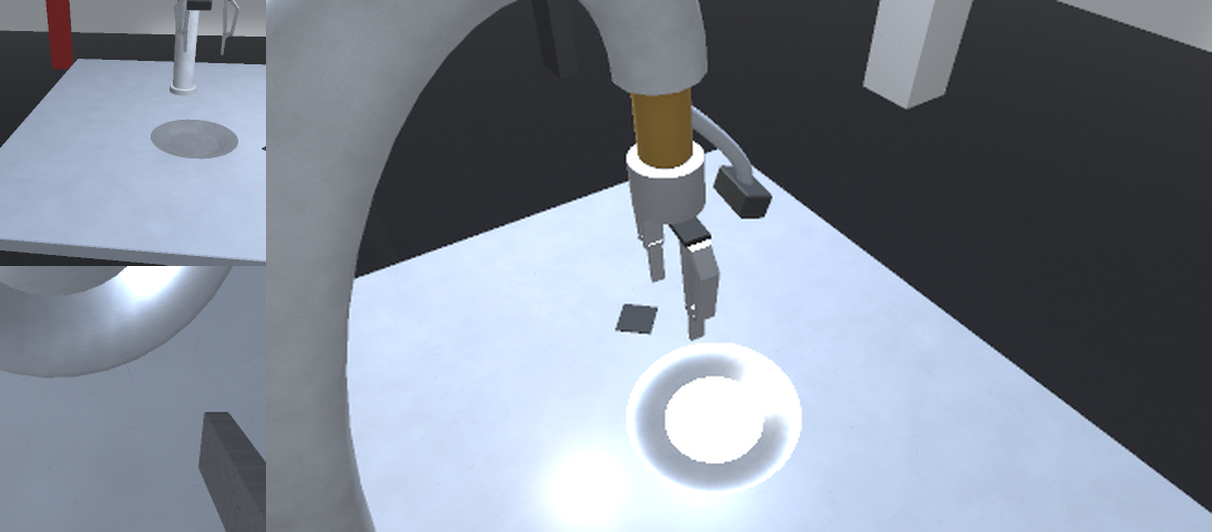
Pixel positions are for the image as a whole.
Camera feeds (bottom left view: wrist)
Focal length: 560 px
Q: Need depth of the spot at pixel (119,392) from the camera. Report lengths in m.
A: The spot at pixel (119,392) sits about 0.371 m away.
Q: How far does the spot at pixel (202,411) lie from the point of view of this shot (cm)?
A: That's 38.3 cm.
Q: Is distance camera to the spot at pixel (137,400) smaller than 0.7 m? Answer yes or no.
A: Yes.
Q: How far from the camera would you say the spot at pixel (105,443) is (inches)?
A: 15.1 in, roughly.
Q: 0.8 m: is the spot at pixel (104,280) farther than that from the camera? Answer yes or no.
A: No.
